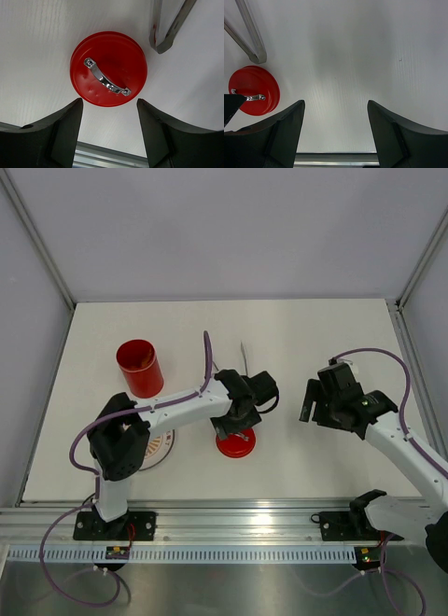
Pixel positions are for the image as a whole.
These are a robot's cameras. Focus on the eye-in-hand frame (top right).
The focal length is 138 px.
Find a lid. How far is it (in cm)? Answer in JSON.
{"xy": [253, 90], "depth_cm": 26.8}
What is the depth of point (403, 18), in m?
0.213
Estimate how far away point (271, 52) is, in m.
0.267
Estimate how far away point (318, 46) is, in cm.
24.9
